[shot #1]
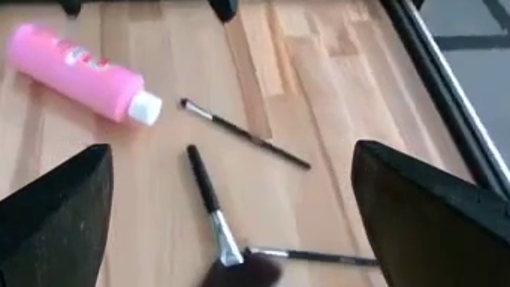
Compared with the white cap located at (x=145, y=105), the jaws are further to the right in the image.
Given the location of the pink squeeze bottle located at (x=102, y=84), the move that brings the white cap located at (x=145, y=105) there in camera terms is 40 mm left, 19 mm up and 1 mm forward.
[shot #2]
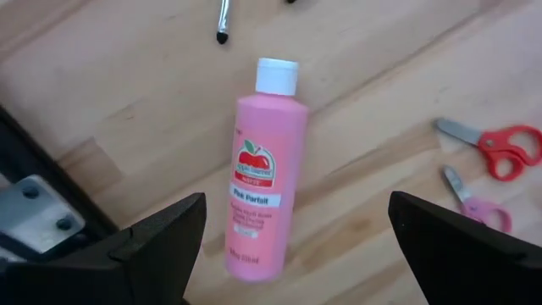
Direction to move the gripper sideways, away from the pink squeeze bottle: right.
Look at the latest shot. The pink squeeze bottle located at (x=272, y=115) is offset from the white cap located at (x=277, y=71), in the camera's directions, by 3 mm left, 29 mm down and 1 mm back.
